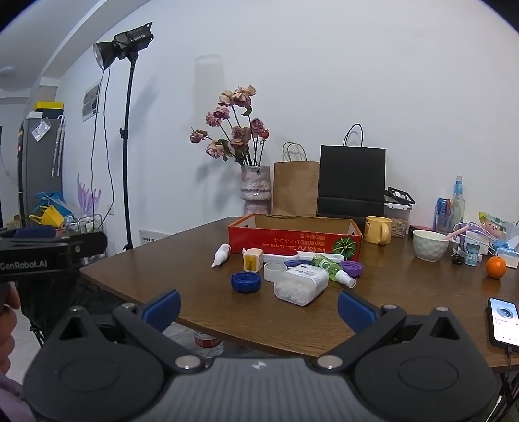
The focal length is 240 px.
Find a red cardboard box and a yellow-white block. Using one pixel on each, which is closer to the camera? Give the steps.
Red cardboard box: pixel (294, 242), depth ≈ 56.7 cm
Yellow-white block: pixel (252, 260), depth ≈ 49.1 cm
Depths: 49.1 < 56.7
Answer: yellow-white block
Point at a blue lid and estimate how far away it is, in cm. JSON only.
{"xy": [246, 282], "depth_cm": 40.8}
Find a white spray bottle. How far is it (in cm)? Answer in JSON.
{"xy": [221, 255], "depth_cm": 53.8}
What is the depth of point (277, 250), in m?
0.563
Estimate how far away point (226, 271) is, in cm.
50.3
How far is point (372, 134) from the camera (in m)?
0.851
